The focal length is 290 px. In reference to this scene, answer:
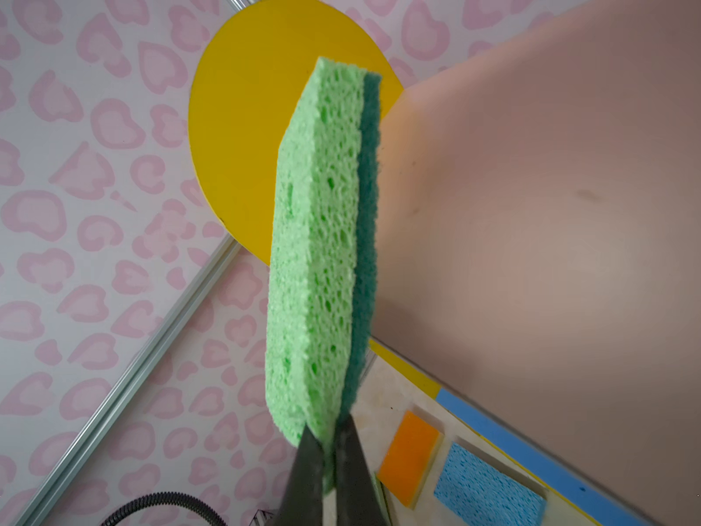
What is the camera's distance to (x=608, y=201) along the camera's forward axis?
0.321 feet

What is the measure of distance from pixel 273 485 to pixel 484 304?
0.747 metres

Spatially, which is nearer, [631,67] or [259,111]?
[631,67]

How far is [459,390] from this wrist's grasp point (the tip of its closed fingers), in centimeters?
4.4

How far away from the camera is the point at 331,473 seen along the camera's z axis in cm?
7.9

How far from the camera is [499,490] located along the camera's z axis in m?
0.394

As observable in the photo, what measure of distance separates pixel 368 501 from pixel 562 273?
0.080 metres

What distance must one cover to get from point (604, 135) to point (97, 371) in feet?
2.111

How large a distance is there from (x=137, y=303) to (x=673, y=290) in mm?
596

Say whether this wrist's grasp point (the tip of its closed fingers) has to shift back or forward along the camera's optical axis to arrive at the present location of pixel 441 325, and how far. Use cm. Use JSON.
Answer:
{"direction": "forward", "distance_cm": 1.8}

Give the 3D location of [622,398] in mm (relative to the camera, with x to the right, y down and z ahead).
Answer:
(60, 28, 70)

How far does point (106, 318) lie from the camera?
451mm

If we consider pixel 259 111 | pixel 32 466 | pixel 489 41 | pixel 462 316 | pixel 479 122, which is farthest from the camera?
pixel 32 466

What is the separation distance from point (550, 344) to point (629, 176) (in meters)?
0.056

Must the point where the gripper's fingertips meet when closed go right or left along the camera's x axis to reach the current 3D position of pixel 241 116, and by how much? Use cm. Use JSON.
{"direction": "left", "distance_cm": 7.1}

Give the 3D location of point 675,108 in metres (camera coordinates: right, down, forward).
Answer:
(0.100, -0.045, 0.101)

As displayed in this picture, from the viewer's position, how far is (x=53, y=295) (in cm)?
41.0

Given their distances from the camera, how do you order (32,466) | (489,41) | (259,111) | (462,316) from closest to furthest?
(462,316), (259,111), (489,41), (32,466)

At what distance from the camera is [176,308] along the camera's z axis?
0.471 metres

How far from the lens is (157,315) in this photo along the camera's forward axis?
49.1 centimetres

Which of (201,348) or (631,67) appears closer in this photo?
(631,67)

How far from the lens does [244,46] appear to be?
0.203 meters

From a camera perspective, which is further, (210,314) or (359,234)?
(210,314)

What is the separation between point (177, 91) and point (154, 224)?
0.703 feet

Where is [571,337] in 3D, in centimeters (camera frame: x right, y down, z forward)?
(5.8, 1.8, 8.3)

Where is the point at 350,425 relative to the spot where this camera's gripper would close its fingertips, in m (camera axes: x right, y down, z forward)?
(0.009, -0.006, -0.007)

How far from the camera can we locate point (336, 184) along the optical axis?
78 millimetres
